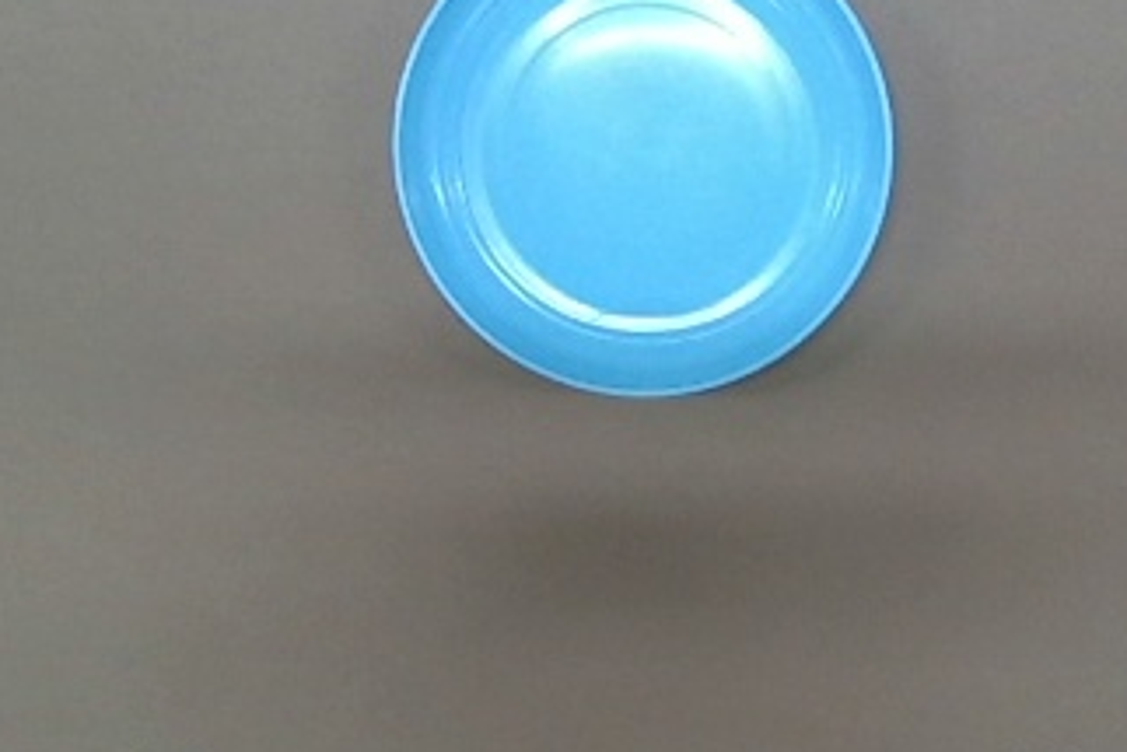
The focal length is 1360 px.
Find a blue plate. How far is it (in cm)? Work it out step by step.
Position in the image: (645, 113)
Edges: (397, 145), (890, 145)
Apparent size = 890 - 397 = 493 px
Actual size ≈ 19.5 cm
Distance = focal length · actual size / apparent size = 1360 · 19.5 / 493 = 53.8 cm
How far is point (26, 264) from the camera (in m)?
0.57
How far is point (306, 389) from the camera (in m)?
0.58
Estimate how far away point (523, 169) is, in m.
0.55
